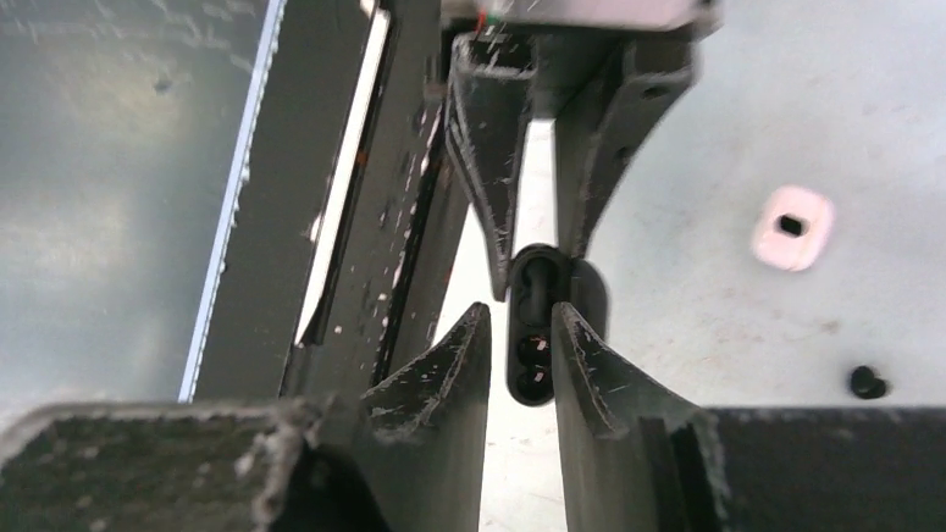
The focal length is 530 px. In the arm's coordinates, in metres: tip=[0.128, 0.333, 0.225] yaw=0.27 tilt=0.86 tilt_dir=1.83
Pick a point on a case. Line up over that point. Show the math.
Case: pixel (538, 377)
Spot straight below the gripper: (519, 291)
Gap right in the image ≈ 0.008 m
Gap up in the image ≈ -0.035 m
Image right, in the arm's axes = (cos(yaw), sin(yaw)) = (cos(0.27), sin(0.27)) = (0.964, 0.267)
Image up, in the arm's axes = (-sin(yaw), cos(yaw)) = (-0.267, 0.964)
Move = gap right * image right + gap up * image up = 0.008 * (0.964, 0.267) + (-0.035) * (-0.267, 0.964) = (0.017, -0.032) m
Goal = tip + move = (0.128, 0.333) + (0.017, -0.032) = (0.145, 0.301) m
Length of the move = sqrt(0.017^2 + (-0.032)^2) = 0.036 m
Already lined up (within 0.02 m)? 0.036 >= 0.02, so no
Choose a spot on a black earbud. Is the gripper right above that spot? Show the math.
Black earbud: pixel (868, 382)
Spot straight below the gripper: (519, 291)
Gap right in the image ≈ 0.241 m
Gap up in the image ≈ -0.082 m
Image right, in the arm's axes = (cos(yaw), sin(yaw)) = (cos(0.27), sin(0.27)) = (0.964, 0.267)
Image up, in the arm's axes = (-sin(yaw), cos(yaw)) = (-0.267, 0.964)
Move = gap right * image right + gap up * image up = 0.241 * (0.964, 0.267) + (-0.082) * (-0.267, 0.964) = (0.254, -0.015) m
Goal = tip + move = (0.128, 0.333) + (0.254, -0.015) = (0.382, 0.318) m
Length of the move = sqrt(0.254^2 + (-0.015)^2) = 0.254 m
Lined up (within 0.02 m)? 0.254 >= 0.02, so no
